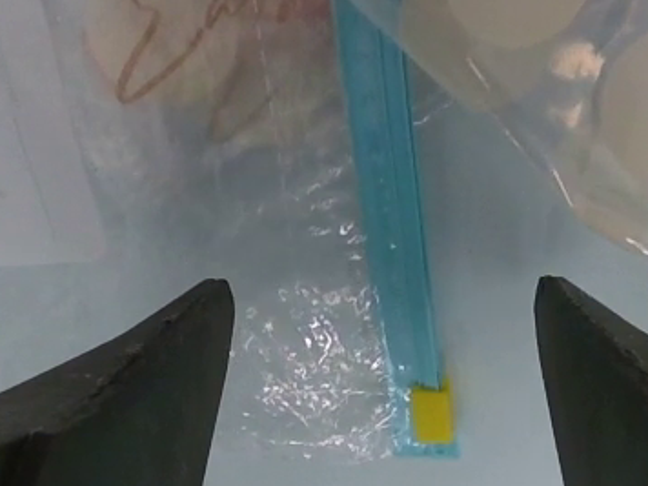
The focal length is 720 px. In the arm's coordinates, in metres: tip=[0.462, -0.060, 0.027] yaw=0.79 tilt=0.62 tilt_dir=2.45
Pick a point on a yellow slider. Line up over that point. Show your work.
Yellow slider: pixel (432, 415)
Going straight down, the gripper lands at: (379, 268)
Gap right in the picture ≈ 0.012 m
Gap up in the picture ≈ -0.038 m
Picture right, in the arm's axes = (cos(yaw), sin(yaw)) = (cos(0.79), sin(0.79)) = (0.704, 0.710)
Picture up, in the arm's axes = (-sin(yaw), cos(yaw)) = (-0.710, 0.704)
Move = gap right * picture right + gap up * picture up = 0.012 * (0.704, 0.710) + (-0.038) * (-0.710, 0.704) = (0.035, -0.018) m
New position = tip + move = (0.462, -0.060) + (0.035, -0.018) = (0.497, -0.078) m
Length of the move = sqrt(0.035^2 + (-0.018)^2) = 0.039 m
Already lined up (within 0.02 m)? 0.039 >= 0.02, so no
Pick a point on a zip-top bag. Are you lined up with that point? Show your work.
Zip-top bag: pixel (239, 204)
Going straight down, the gripper lands at: (379, 268)
Gap right in the picture ≈ -0.030 m
Gap up in the picture ≈ 0.014 m
Picture right, in the arm's axes = (cos(yaw), sin(yaw)) = (cos(0.79), sin(0.79)) = (0.704, 0.710)
Picture up, in the arm's axes = (-sin(yaw), cos(yaw)) = (-0.710, 0.704)
Move = gap right * picture right + gap up * picture up = -0.030 * (0.704, 0.710) + 0.014 * (-0.710, 0.704) = (-0.031, -0.011) m
New position = tip + move = (0.462, -0.060) + (-0.031, -0.011) = (0.431, -0.071) m
Length of the move = sqrt((-0.031)^2 + (-0.011)^2) = 0.033 m
Lined up (within 0.02 m)? 0.033 >= 0.02, so no
